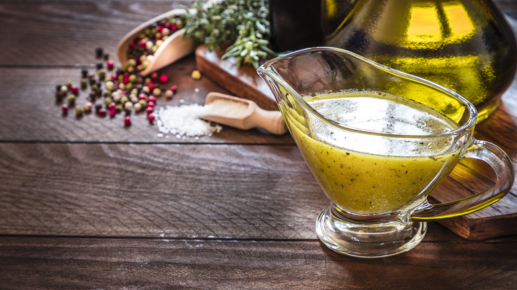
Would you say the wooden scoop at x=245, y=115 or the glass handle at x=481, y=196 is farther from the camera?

The wooden scoop.

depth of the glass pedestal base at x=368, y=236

51.2 centimetres.

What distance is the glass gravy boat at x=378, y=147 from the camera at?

46.7 centimetres.

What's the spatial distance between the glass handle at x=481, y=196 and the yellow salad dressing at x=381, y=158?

7.4 centimetres.

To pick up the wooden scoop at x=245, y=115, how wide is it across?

2.7 centimetres.

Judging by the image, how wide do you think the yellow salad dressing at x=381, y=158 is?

8.0 centimetres.

